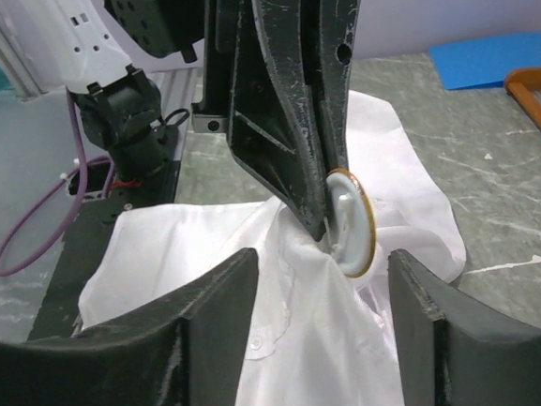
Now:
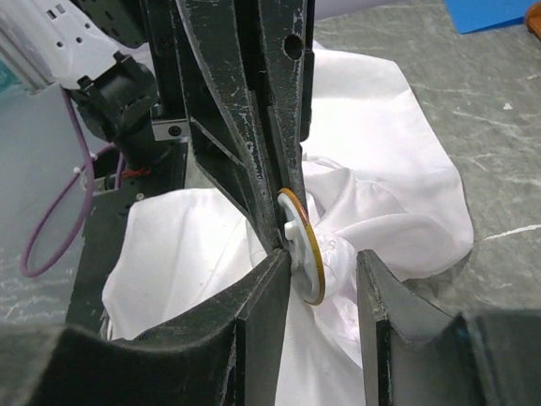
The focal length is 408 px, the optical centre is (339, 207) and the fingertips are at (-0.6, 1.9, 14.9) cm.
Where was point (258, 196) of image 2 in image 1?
[309, 176]
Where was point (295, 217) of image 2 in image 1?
[351, 191]
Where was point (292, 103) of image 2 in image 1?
[341, 100]
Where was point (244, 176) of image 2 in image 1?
[285, 164]
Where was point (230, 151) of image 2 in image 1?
[277, 140]
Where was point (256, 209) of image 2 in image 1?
[304, 189]
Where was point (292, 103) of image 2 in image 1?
[341, 100]
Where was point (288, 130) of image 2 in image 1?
[337, 122]
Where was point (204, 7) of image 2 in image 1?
[276, 11]
